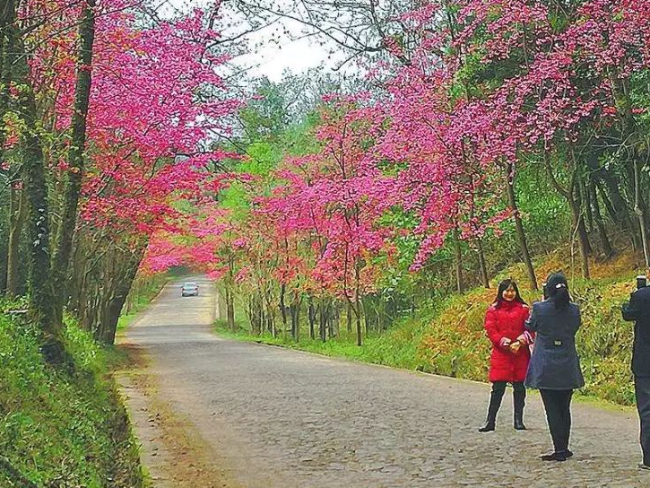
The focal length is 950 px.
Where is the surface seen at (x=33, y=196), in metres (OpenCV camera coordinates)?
(-4.27, -0.69, 13.84)

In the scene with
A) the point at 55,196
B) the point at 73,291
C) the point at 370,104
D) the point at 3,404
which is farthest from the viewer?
the point at 370,104

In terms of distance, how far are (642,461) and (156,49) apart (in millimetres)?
15759

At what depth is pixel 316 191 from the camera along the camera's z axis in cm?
3001

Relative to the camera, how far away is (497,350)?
1071cm

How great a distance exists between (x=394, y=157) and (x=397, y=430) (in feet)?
45.4

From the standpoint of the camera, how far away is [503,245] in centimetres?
2817

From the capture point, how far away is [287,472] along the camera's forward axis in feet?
30.4

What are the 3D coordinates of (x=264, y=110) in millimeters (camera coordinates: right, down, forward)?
(-4262, -9440, 67372)

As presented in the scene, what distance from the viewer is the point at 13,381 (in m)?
9.62

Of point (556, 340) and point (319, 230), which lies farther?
point (319, 230)

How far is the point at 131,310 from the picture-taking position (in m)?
66.5

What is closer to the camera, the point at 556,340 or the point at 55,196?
the point at 556,340

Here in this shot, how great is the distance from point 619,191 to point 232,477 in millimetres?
15737

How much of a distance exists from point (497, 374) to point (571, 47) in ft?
31.1

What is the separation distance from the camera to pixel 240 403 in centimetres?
1546

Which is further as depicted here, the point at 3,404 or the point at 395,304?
the point at 395,304

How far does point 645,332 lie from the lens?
8495mm

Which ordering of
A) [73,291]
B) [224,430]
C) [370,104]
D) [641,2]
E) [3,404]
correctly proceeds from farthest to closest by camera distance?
1. [370,104]
2. [73,291]
3. [641,2]
4. [224,430]
5. [3,404]

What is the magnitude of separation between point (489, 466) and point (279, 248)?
93.5 feet

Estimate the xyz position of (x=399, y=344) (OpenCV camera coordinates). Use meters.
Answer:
(1.90, 2.56, 24.60)

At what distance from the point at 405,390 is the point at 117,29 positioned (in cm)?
823

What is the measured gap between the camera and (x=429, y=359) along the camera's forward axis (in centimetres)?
2087
